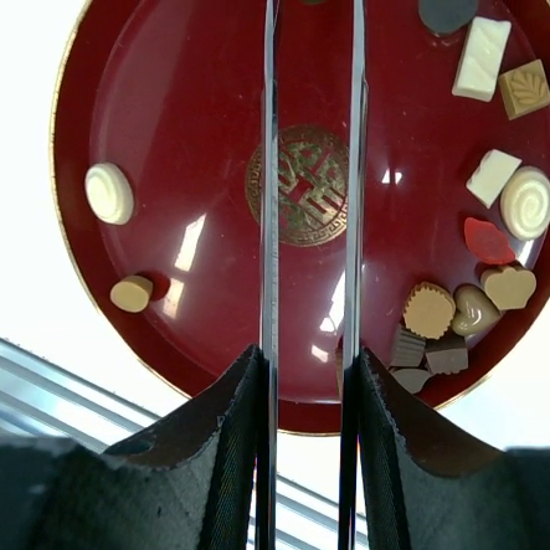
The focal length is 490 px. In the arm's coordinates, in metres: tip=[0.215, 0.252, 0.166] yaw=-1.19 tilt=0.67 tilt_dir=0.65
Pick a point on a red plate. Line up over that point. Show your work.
Red plate: pixel (160, 90)
Where the gripper would land: (365, 271)
Gap right in the picture ≈ -0.124 m
Gap up in the picture ≈ 0.105 m
Picture right, in the arm's axes = (cos(yaw), sin(yaw)) = (cos(-1.19), sin(-1.19)) = (0.372, -0.928)
Picture up, in the arm's axes = (-sin(yaw), cos(yaw)) = (0.928, 0.372)
Move = gap right * picture right + gap up * picture up = -0.124 * (0.372, -0.928) + 0.105 * (0.928, 0.372) = (0.051, 0.154) m
Target = tip + move = (0.215, 0.252) + (0.051, 0.154) = (0.266, 0.406) m
Distance to move = sqrt(0.051^2 + 0.154^2) = 0.162 m
Lined up already (within 0.02 m)? 0.162 >= 0.02, so no
